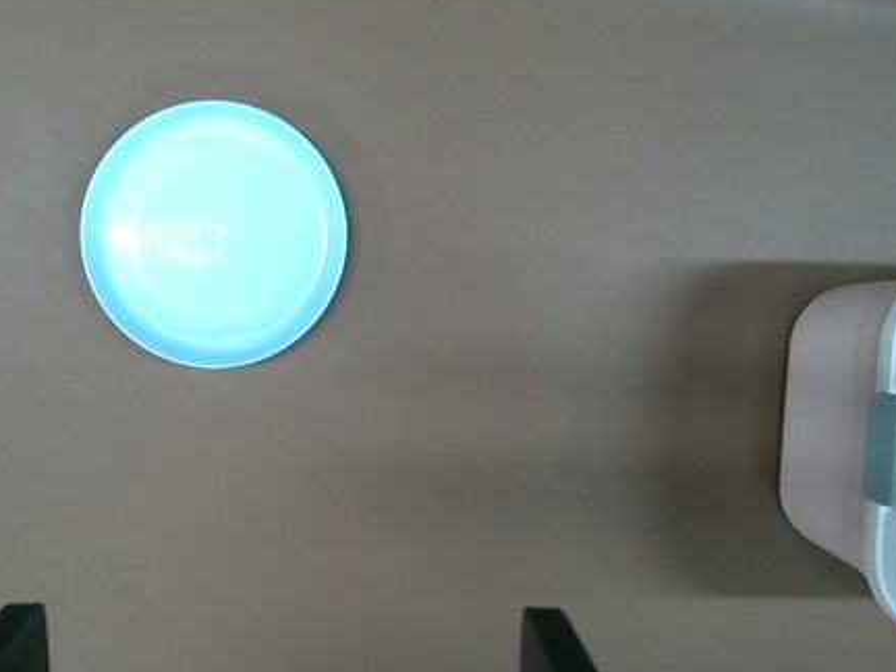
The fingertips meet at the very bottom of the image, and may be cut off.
the blue plate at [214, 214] offset left or right of the gripper	7.5cm to the left.
